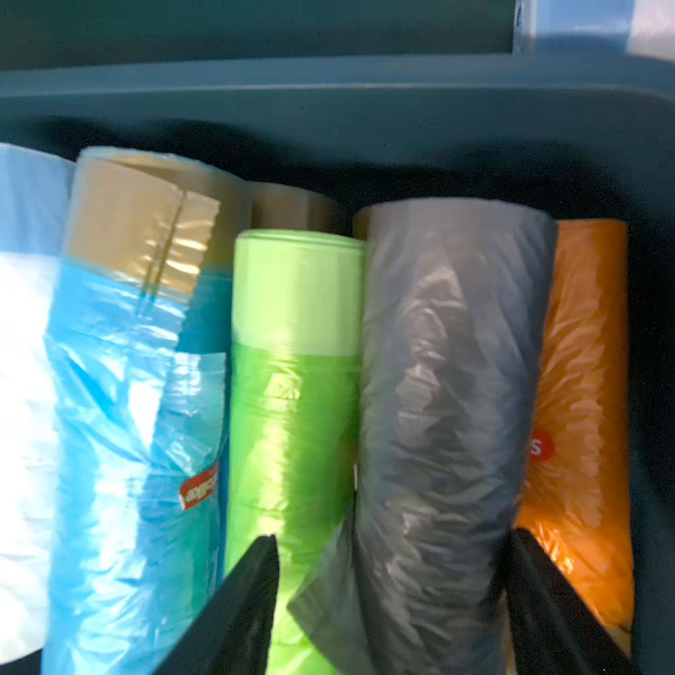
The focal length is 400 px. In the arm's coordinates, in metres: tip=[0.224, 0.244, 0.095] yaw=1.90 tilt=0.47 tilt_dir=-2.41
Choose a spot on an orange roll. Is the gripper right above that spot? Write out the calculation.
Orange roll: at (577, 489)
Spot straight below the gripper: (392, 571)
Offset right in the picture ~ 0.051 m
Offset up in the picture ~ 0.008 m
Picture right, in the arm's axes = (cos(yaw), sin(yaw)) = (cos(1.90), sin(1.90)) = (-0.323, 0.946)
Picture up, in the arm's axes = (-sin(yaw), cos(yaw)) = (-0.946, -0.323)
Move = offset right * picture right + offset up * picture up = 0.051 * (-0.323, 0.946) + 0.008 * (-0.946, -0.323) = (-0.024, 0.046) m
Target = tip + move = (0.224, 0.244) + (-0.024, 0.046) = (0.200, 0.290) m
Length of the move = sqrt((-0.024)**2 + 0.046**2) = 0.052 m
Lined up (within 0.02 m)? 0.052 >= 0.02, so no
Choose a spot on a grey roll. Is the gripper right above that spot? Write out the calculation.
Grey roll: at (395, 608)
Spot straight below the gripper: (392, 571)
Offset right in the picture ~ 0.002 m
Offset up in the picture ~ -0.004 m
Picture right, in the arm's axes = (cos(yaw), sin(yaw)) = (cos(1.90), sin(1.90)) = (-0.323, 0.946)
Picture up, in the arm's axes = (-sin(yaw), cos(yaw)) = (-0.946, -0.323)
Move = offset right * picture right + offset up * picture up = 0.002 * (-0.323, 0.946) + (-0.004) * (-0.946, -0.323) = (0.003, 0.003) m
Target = tip + move = (0.224, 0.244) + (0.003, 0.003) = (0.227, 0.247) m
Length of the move = sqrt(0.003**2 + 0.003**2) = 0.004 m
Lined up (within 0.02 m)? 0.004 < 0.02, so yes
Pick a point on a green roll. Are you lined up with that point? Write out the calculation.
Green roll: at (300, 272)
Spot straight below the gripper: (392, 571)
Offset right in the picture ~ -0.023 m
Offset up in the picture ~ 0.066 m
Picture right, in the arm's axes = (cos(yaw), sin(yaw)) = (cos(1.90), sin(1.90)) = (-0.323, 0.946)
Picture up, in the arm's axes = (-sin(yaw), cos(yaw)) = (-0.946, -0.323)
Move = offset right * picture right + offset up * picture up = -0.023 * (-0.323, 0.946) + 0.066 * (-0.946, -0.323) = (-0.055, -0.043) m
Target = tip + move = (0.224, 0.244) + (-0.055, -0.043) = (0.169, 0.201) m
Length of the move = sqrt((-0.055)**2 + (-0.043)**2) = 0.070 m
Lined up (within 0.02 m)? 0.070 >= 0.02, so no
